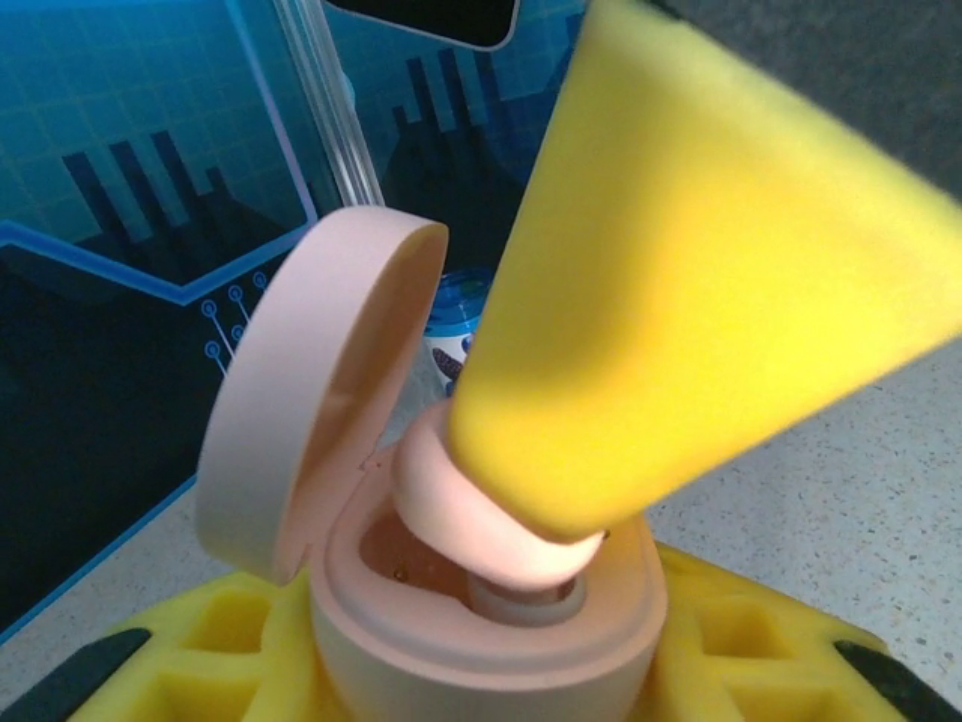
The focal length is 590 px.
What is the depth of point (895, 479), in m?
0.345
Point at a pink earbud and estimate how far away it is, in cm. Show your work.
Position in the image: (489, 527)
Edges: (403, 443), (566, 581)
Size in pixels = √((566 − 403)² + (581 − 443)²) = 214 px
Actual size ≈ 2.0 cm
Depth = focal length × actual size / size in pixels = 590 × 2.0 / 214 = 5.5 cm
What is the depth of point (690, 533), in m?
0.349
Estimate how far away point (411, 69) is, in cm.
66.8
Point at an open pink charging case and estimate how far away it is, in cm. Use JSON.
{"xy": [489, 640], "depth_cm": 5.1}
